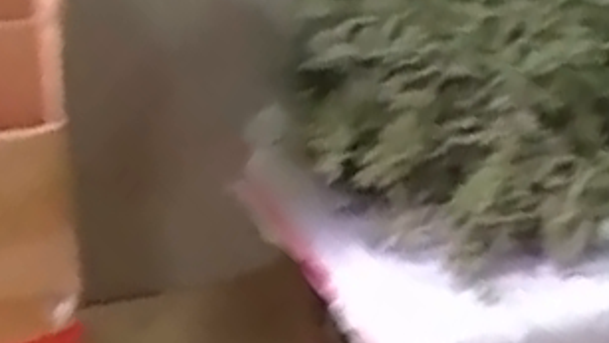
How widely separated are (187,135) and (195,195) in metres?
0.075

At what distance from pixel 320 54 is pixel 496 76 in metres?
0.168

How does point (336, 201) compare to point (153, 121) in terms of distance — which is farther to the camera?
point (153, 121)

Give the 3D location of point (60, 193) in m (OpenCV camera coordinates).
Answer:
(-0.214, 0.019, 1.071)

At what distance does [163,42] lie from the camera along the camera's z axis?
140.2 centimetres

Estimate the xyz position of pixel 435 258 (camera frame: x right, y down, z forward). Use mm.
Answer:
(113, 76, 1077)

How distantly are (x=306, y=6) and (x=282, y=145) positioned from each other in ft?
0.481

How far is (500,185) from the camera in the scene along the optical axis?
3.521 ft

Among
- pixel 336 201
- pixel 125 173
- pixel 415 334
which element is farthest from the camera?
pixel 125 173

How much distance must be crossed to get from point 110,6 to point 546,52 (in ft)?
1.564

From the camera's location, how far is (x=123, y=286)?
4.622 ft

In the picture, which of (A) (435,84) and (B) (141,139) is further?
(B) (141,139)

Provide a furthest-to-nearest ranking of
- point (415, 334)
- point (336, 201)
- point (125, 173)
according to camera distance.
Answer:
point (125, 173)
point (336, 201)
point (415, 334)

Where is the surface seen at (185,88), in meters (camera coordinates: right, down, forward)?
(-0.141, -0.099, 1.451)

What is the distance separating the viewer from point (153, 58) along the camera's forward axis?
4.578 feet

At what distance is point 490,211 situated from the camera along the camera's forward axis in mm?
1069

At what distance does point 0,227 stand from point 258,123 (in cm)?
39.6

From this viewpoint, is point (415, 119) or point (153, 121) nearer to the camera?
point (415, 119)

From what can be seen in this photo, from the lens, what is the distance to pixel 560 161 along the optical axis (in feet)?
3.533

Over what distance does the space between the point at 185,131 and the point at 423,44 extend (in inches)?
17.08

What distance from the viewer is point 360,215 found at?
45.33 inches

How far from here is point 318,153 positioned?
1101 millimetres

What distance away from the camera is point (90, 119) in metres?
1.315
